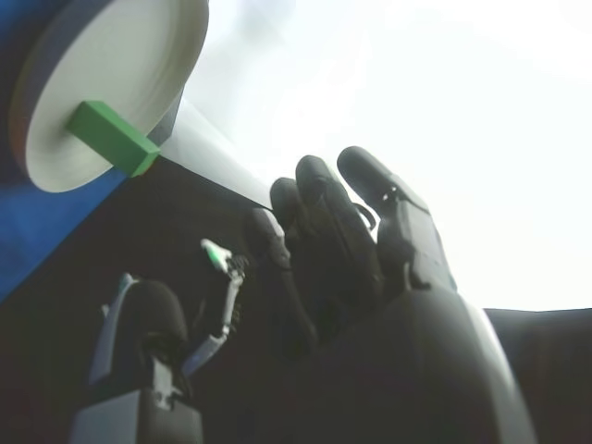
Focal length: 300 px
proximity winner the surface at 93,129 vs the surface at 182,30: surface at 93,129
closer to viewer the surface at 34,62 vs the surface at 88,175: surface at 34,62
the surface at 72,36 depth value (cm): 14.2
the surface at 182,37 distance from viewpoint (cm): 28.8
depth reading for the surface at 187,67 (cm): 31.5
